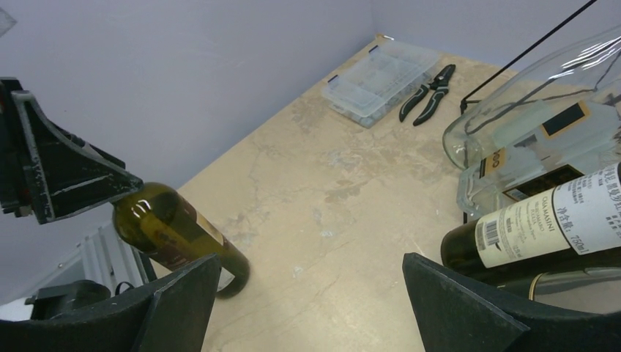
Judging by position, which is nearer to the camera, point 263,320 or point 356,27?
point 263,320

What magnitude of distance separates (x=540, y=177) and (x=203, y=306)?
1.068 feet

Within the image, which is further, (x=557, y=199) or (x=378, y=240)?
(x=378, y=240)

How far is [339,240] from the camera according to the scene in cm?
46.4

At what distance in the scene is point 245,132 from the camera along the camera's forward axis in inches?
28.69

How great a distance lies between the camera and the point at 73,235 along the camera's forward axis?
2.007ft

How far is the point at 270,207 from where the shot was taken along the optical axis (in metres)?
0.55

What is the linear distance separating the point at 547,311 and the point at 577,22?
0.58 m

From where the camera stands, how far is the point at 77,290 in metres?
0.37

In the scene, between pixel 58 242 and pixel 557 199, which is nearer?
pixel 557 199

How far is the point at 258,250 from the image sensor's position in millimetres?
498

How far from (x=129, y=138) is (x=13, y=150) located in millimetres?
382

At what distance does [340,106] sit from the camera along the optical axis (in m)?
0.60

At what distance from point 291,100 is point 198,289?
0.69 metres

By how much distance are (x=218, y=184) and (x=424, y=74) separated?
1.475ft

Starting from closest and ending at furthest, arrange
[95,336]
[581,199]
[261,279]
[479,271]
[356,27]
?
1. [95,336]
2. [581,199]
3. [479,271]
4. [261,279]
5. [356,27]

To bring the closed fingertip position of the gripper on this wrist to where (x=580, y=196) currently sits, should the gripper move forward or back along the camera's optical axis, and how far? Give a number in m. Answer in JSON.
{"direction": "forward", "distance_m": 0.094}

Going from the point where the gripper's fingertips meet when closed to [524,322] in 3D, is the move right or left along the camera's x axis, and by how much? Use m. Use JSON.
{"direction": "right", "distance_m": 0.045}

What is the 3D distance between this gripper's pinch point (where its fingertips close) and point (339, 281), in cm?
29.9

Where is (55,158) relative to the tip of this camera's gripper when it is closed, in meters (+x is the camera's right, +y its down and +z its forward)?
(-0.206, -0.053, 0.105)

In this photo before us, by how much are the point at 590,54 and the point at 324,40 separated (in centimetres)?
53.4

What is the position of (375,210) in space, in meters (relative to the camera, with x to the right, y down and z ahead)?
(0.089, 0.046, 0.476)

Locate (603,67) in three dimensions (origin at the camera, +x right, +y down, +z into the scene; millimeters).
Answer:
(281, -109, 307)

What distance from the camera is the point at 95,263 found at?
1.923ft

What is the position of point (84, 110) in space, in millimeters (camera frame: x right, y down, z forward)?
(-389, -116, 528)

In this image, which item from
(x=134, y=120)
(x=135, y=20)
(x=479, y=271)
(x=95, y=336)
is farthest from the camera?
(x=134, y=120)

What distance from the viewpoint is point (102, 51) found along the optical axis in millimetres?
506
